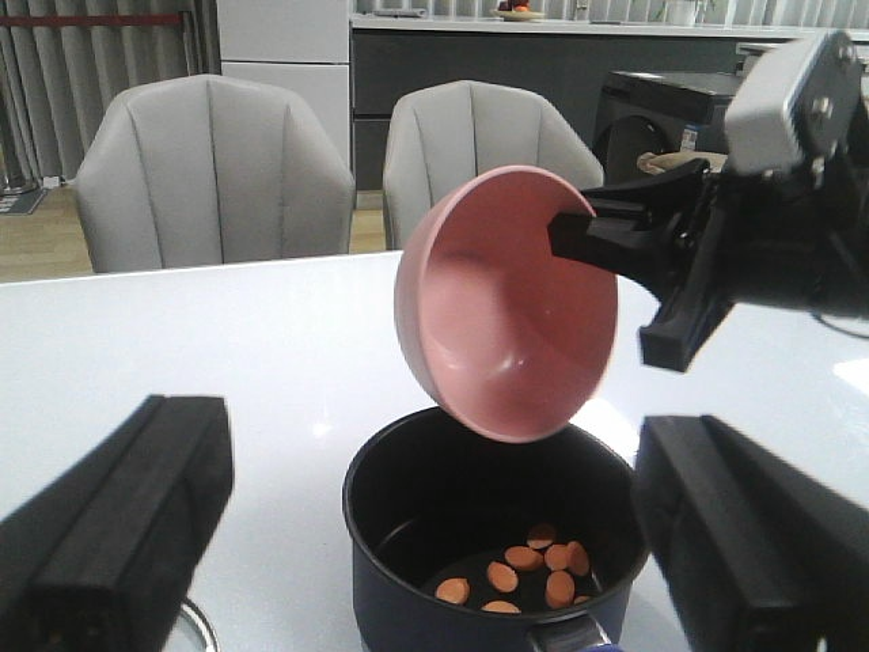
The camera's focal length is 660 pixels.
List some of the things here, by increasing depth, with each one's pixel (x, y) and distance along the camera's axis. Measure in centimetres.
1. metal ring: [189, 611]; 38.8 cm
2. black pot: [429, 500]; 46.0 cm
3. gray upholstered chair: [202, 169]; 128.1 cm
4. gray upholstered chair: [441, 137]; 136.8 cm

